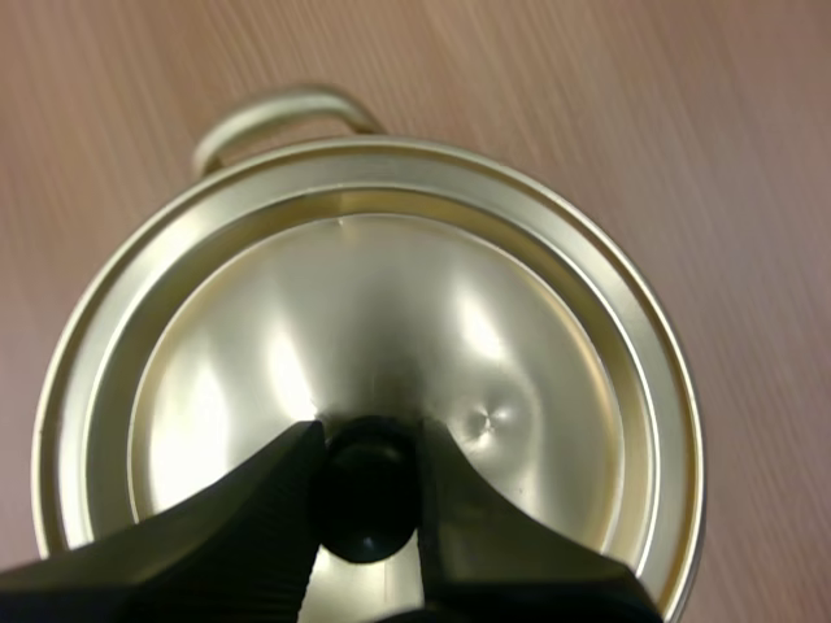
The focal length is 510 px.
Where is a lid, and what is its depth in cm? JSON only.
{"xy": [335, 279], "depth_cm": 14.9}
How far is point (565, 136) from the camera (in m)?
0.212
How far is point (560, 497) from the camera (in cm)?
14.8
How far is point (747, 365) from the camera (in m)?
0.204
